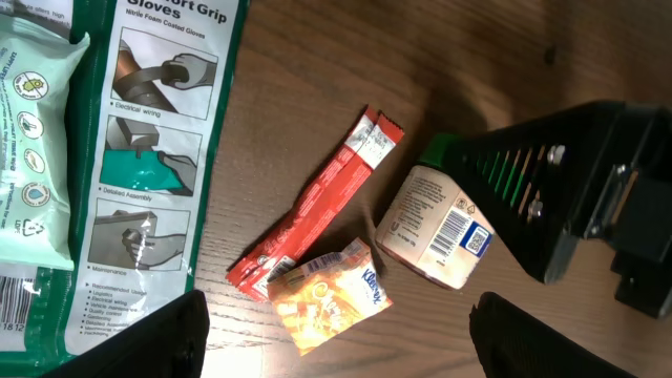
Input: To tow the pale green pack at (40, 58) toward the nearer side edge of the picture, do you pull it left?
Output: Yes.
Input: If the pale green pack is dragged toward the barcode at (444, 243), which side of the pale green pack trails, right or left?
Output: Left.
Input: To move the barcode farther from the frame's centre, would a left or right pan of the camera help?
Output: Left.
Input: If this photo were turned upside down, which would then appear lower in it: the barcode or the pale green pack?
Output: The pale green pack.
